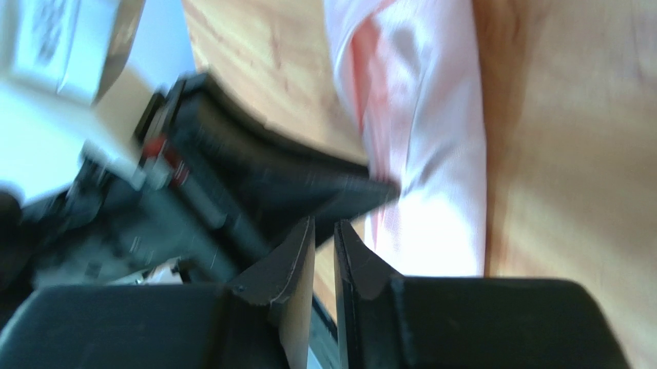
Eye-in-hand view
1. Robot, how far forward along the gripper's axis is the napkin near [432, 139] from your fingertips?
3.8 centimetres
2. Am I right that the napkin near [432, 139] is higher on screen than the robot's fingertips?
yes
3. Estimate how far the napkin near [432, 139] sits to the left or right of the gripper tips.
right: 5.4 centimetres
